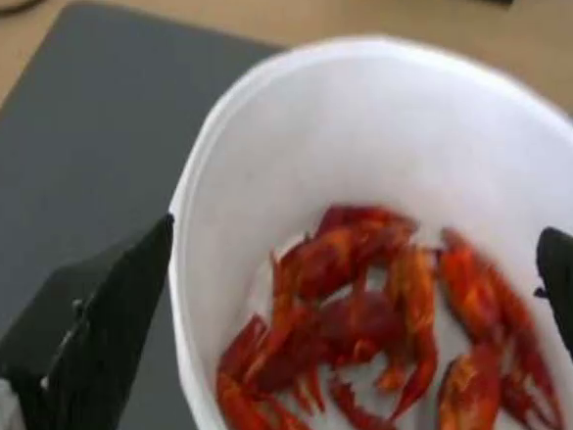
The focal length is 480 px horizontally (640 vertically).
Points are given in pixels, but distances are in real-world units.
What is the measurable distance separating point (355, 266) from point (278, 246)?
4.5 cm

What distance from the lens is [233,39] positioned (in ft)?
1.431

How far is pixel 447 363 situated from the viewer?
25.9cm

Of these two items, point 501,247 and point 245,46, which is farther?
point 245,46

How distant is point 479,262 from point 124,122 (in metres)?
0.253

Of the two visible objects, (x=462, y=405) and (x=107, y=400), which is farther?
(x=462, y=405)

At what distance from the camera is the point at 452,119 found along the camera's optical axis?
273 mm

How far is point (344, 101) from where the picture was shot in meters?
0.264

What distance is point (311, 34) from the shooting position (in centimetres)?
46.2

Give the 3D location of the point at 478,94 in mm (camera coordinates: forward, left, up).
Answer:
(267, -110, 52)

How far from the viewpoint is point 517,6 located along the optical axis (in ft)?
1.850

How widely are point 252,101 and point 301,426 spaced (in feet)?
0.391

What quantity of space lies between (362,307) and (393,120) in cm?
8.7

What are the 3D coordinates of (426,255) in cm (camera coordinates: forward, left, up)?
(27.3, -8.3, -1.8)

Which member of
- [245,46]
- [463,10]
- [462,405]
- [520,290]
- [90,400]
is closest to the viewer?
[90,400]

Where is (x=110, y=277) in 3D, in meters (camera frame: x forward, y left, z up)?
(0.096, 0.035, -0.009)

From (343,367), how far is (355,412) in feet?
0.063

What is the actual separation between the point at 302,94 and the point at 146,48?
0.682 feet

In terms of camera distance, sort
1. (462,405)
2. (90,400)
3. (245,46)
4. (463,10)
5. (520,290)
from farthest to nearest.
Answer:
1. (463,10)
2. (245,46)
3. (520,290)
4. (462,405)
5. (90,400)

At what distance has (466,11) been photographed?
537 mm

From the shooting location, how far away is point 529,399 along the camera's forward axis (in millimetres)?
248

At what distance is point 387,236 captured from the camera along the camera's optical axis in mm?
280

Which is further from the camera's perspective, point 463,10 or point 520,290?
point 463,10
